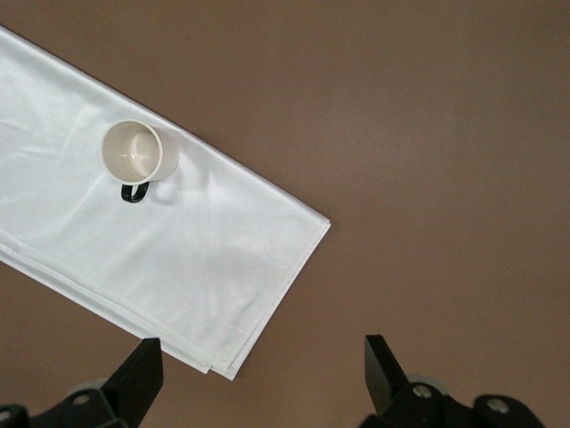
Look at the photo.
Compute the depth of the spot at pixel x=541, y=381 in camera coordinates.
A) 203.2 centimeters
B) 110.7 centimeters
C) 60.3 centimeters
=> C
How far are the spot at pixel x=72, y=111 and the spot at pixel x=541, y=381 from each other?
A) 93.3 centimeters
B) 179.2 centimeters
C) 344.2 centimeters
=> A
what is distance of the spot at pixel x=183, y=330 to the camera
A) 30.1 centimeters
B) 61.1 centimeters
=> B
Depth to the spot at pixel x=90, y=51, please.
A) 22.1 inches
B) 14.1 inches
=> A
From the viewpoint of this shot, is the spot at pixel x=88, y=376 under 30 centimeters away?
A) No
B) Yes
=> A
